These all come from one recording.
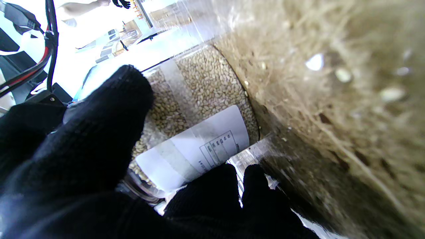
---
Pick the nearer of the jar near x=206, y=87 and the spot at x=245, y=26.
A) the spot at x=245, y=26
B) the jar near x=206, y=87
A
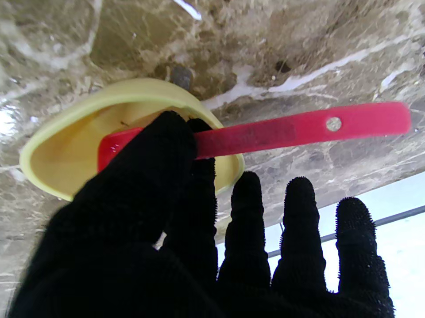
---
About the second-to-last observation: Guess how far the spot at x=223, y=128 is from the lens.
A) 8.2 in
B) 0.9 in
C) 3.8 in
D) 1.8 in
C
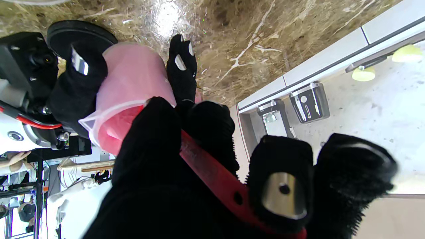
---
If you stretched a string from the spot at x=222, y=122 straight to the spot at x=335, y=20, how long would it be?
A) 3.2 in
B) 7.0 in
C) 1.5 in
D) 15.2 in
D
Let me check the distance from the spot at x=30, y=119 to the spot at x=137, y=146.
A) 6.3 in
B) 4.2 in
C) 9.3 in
A
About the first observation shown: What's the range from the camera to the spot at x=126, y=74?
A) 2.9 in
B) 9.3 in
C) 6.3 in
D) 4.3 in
A
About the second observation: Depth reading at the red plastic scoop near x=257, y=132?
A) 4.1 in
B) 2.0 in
A
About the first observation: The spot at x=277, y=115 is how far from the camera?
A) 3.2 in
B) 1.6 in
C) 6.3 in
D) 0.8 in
A
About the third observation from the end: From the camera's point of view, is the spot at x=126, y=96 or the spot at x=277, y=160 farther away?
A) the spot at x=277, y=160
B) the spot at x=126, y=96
A
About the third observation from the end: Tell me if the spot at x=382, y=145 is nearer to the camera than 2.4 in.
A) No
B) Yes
B
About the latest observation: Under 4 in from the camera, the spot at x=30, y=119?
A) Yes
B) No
B
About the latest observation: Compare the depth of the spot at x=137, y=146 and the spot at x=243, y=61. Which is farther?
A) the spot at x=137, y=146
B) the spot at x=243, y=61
B
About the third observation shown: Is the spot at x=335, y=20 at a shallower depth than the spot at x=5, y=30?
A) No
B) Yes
A
